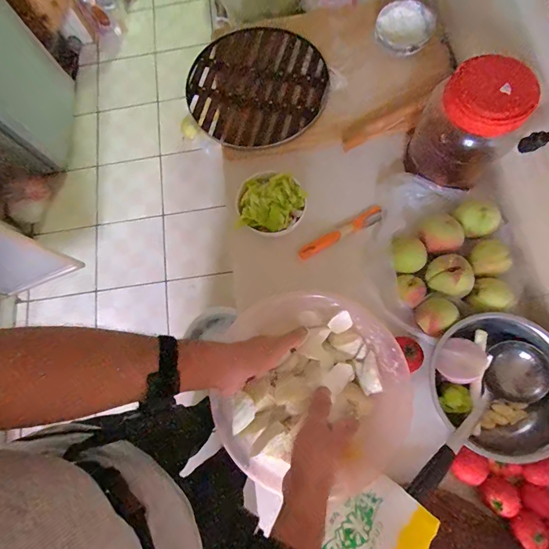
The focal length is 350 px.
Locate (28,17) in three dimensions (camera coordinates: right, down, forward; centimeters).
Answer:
(-107.8, -112.9, 152.2)

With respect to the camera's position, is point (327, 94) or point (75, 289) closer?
point (327, 94)

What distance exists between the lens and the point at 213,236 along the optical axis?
1517 millimetres

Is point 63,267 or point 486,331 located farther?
point 63,267

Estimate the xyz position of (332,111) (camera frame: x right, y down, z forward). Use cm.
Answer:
(11.5, -32.3, 68.8)

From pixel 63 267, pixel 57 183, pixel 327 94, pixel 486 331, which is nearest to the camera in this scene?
pixel 486 331

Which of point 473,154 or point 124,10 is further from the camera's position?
point 124,10

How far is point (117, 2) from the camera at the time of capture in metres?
1.749

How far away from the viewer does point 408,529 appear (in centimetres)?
38.4

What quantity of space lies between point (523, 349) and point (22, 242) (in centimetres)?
138.5

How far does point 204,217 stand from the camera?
1.536m

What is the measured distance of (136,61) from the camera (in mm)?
1790

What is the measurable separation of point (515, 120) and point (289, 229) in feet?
1.181

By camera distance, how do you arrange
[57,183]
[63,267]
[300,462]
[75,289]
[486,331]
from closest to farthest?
[300,462], [486,331], [63,267], [75,289], [57,183]

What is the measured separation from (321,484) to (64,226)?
1586mm

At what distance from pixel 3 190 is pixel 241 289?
1121 millimetres

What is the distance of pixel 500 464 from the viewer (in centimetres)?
50.5

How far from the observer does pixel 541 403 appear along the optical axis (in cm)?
53.2

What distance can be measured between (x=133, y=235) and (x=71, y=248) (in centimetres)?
26.5

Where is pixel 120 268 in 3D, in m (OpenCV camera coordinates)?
(-0.681, -0.027, 1.532)

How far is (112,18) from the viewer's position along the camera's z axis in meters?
1.794

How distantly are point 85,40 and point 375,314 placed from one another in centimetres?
206.1

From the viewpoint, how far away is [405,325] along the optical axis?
56.7 centimetres
